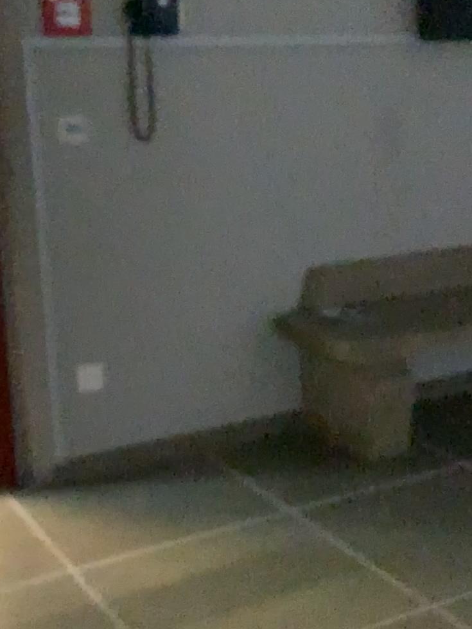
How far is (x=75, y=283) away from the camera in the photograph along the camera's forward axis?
3397 millimetres

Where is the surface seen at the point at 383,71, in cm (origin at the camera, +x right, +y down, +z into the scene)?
(54, -90, 380)

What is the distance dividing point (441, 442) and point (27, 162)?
172cm

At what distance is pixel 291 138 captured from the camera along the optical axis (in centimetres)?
368

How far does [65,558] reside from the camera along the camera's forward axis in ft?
9.58

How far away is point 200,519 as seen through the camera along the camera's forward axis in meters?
3.15

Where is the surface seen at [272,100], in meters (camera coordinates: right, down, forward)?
(0.13, -0.75, 3.61)

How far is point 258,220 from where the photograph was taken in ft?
12.1

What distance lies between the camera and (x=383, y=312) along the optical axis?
12.0ft

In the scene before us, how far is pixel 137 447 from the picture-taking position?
3.60 metres

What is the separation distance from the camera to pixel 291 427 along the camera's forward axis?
151 inches

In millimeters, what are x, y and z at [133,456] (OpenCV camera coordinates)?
(-350, 486, 3568)

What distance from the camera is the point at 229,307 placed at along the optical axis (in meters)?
3.69
